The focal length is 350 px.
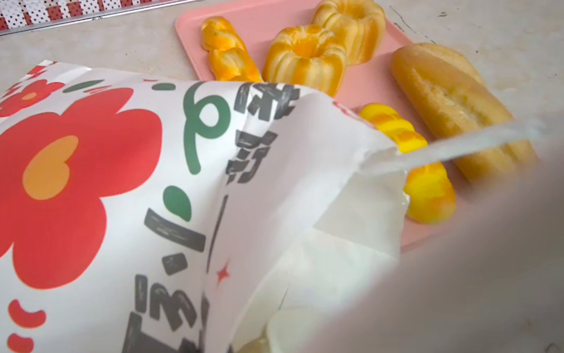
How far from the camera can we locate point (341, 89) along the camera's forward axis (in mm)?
428

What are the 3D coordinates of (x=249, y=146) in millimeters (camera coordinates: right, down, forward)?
(-13, -11, 136)

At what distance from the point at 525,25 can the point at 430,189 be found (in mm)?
362

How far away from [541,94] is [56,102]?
507mm

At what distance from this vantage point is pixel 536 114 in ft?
1.473

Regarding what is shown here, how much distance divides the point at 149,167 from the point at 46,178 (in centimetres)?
4.2

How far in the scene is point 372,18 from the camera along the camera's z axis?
437mm

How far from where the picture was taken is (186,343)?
93mm

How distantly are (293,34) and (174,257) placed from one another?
0.338 metres

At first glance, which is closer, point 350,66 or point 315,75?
point 315,75

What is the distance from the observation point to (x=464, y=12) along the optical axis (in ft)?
1.825

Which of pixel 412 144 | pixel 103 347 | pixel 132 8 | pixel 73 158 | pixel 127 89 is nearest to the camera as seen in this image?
pixel 103 347

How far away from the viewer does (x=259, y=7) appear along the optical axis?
1.648ft

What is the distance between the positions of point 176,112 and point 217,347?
0.092 metres

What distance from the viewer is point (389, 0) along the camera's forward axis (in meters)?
0.555

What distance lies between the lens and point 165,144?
0.431 feet

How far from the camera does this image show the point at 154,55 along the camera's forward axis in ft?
1.391

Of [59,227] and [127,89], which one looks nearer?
[59,227]

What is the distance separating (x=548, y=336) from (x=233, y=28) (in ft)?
1.278

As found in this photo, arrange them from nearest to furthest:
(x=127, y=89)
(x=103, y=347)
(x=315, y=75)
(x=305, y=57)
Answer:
1. (x=103, y=347)
2. (x=127, y=89)
3. (x=315, y=75)
4. (x=305, y=57)

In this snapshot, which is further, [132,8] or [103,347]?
[132,8]

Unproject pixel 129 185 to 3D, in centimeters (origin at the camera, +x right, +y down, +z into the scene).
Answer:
(-5.5, 0.3, 12.0)

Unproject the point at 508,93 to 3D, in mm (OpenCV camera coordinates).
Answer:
(247, -89, 463)
